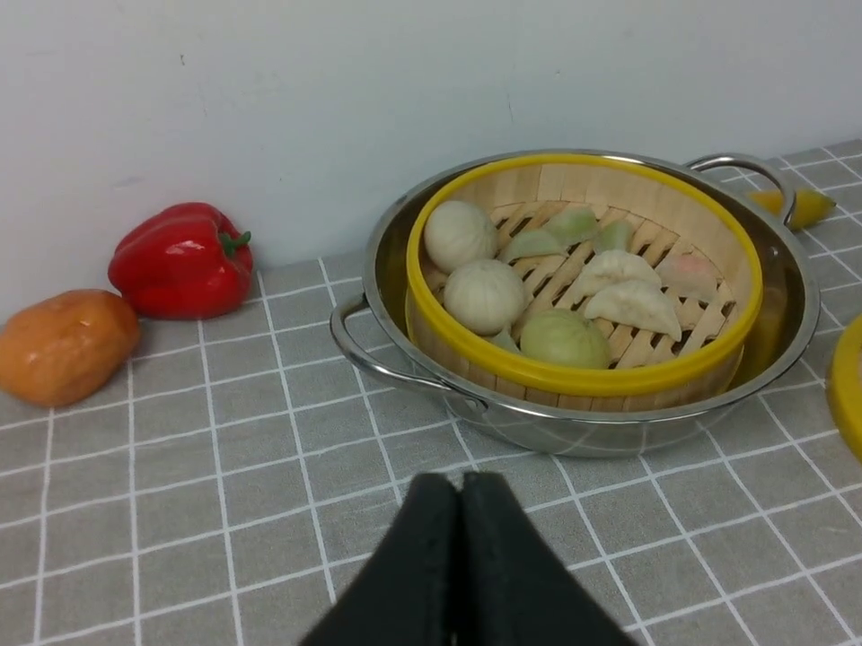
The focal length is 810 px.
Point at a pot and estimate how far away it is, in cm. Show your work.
Location: (559, 432)
Endpoints: (358, 295), (819, 311)
Apparent size = √((819 − 358)² + (311 − 295)²) = 461 px
Physical size ≈ 26.1 cm
Distance = focal length × physical size / apparent size = 810 × 26.1 / 461 = 45.9 cm
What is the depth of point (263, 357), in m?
0.537
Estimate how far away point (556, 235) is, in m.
0.559
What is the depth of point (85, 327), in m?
0.488
